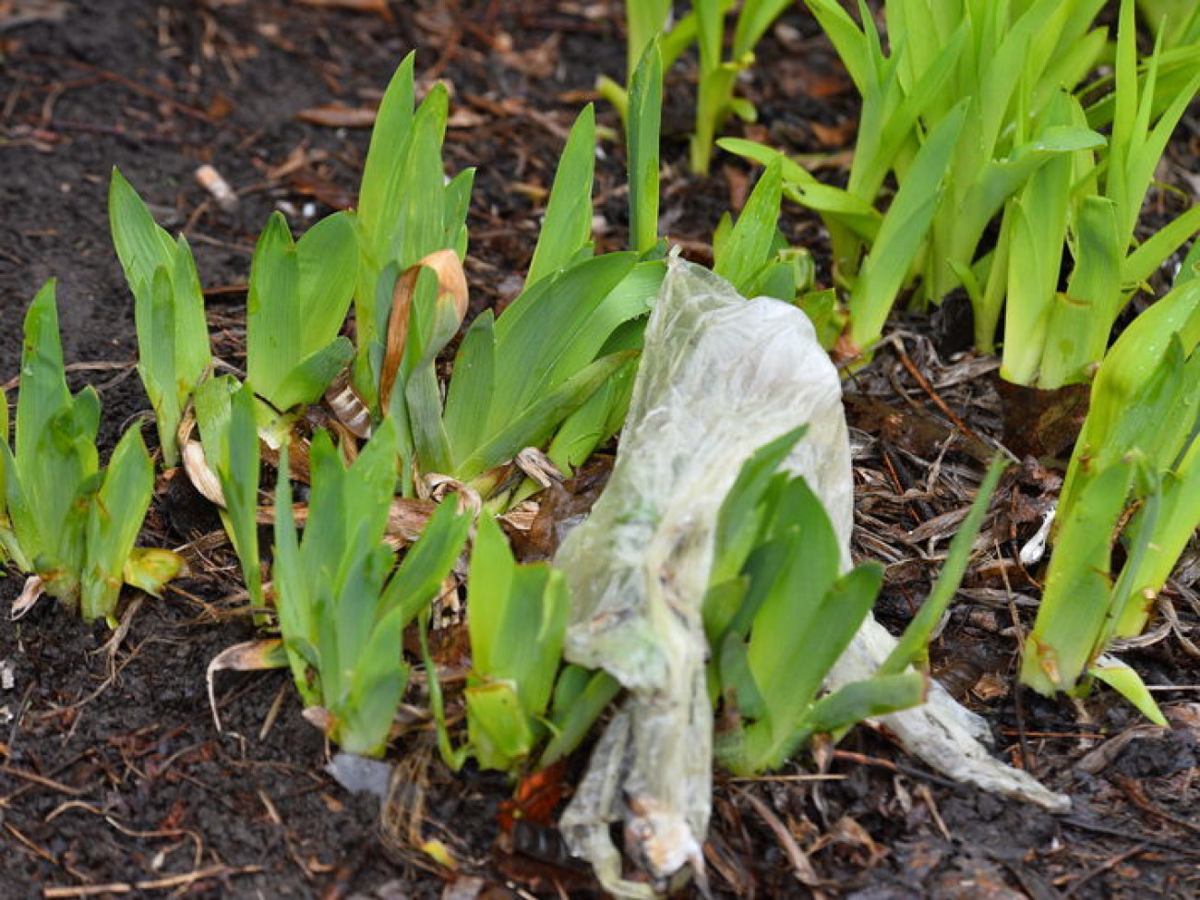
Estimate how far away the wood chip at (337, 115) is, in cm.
176.8
